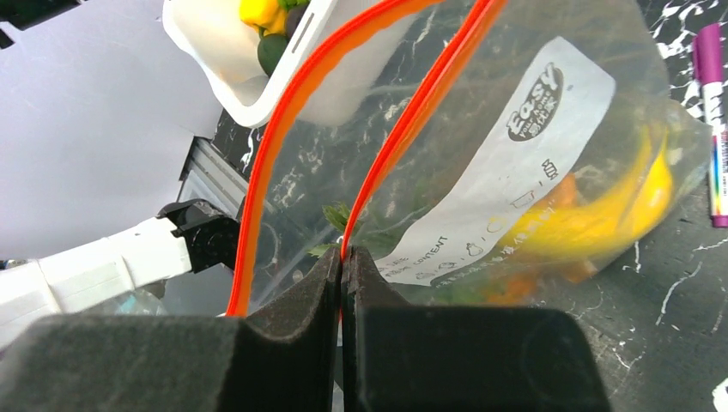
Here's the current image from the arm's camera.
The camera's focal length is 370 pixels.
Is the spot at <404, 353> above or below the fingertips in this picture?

below

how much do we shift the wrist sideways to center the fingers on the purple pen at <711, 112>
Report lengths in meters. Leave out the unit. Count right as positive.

0.253

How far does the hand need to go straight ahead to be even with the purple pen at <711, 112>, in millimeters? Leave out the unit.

131

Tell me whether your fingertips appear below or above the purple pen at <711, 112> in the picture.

below

